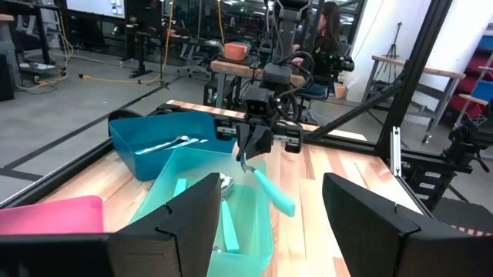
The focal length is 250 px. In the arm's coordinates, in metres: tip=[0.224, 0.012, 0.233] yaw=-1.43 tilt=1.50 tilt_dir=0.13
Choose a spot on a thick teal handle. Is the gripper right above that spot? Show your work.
Thick teal handle: pixel (283, 203)
Going straight down, the gripper lands: below the image
Error right in the image ≈ 0.047 m
Error up in the image ≈ 0.140 m
Image right, in the arm's axes = (cos(yaw), sin(yaw)) = (cos(-1.43), sin(-1.43)) = (0.140, -0.990)
Image up, in the arm's axes = (-sin(yaw), cos(yaw)) = (0.990, 0.140)
Move = error right × image right + error up × image up = 0.047 × (0.140, -0.990) + 0.140 × (0.990, 0.140) = (0.145, -0.027) m
Goal = tip + move = (0.224, 0.012) + (0.145, -0.027) = (0.369, -0.015) m
Distance to move = √(0.145² + (-0.027)²) = 0.147 m
Lined up (within 0.02 m)? 0.147 ≥ 0.02, so no
